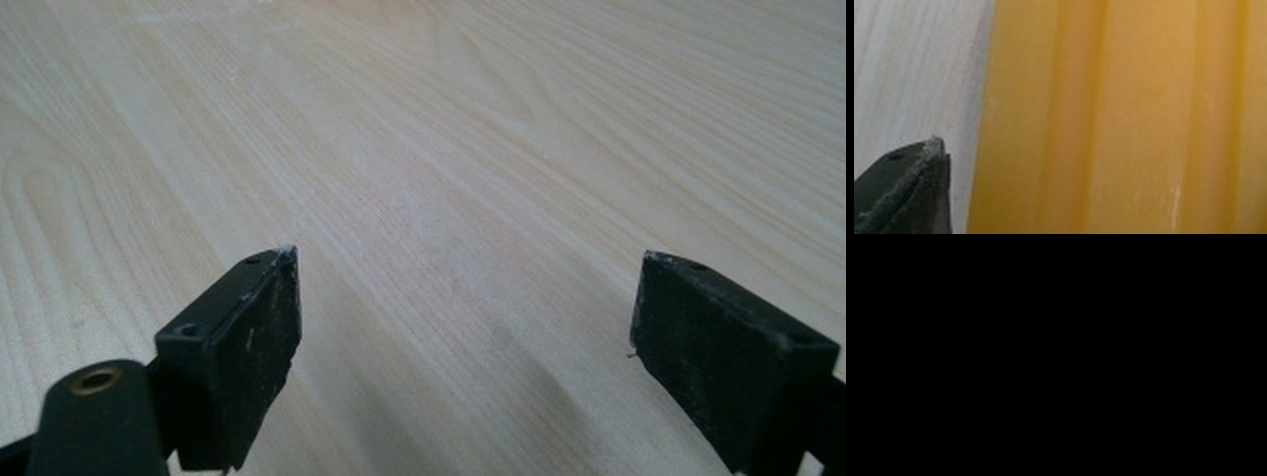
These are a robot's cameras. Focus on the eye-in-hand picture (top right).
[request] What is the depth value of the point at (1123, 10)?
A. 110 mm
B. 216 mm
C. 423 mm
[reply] A
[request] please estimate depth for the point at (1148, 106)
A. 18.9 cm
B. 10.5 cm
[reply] B
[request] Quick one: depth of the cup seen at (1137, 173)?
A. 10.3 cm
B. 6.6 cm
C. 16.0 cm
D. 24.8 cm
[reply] A
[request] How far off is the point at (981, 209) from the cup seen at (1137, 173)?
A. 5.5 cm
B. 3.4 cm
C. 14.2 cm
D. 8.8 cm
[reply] B
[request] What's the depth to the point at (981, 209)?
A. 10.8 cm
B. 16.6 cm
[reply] A
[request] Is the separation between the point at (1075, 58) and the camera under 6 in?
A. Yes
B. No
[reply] A
